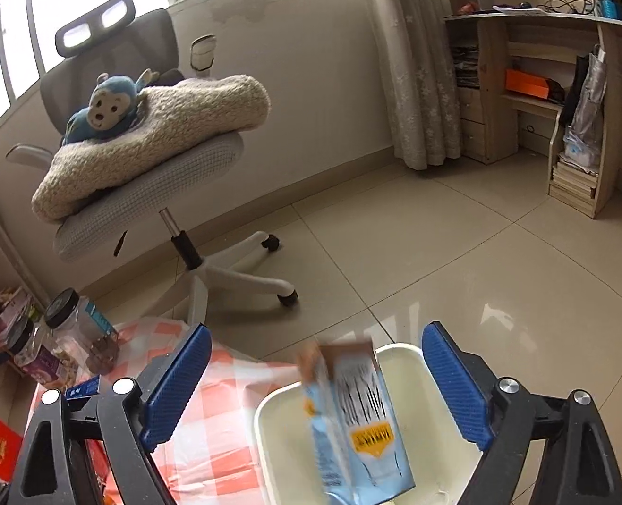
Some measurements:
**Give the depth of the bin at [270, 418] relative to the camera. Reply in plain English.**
32 cm or so.

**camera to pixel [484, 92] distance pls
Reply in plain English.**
Looks like 95 cm.

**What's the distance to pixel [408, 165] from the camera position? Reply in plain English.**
Depth: 121 cm.

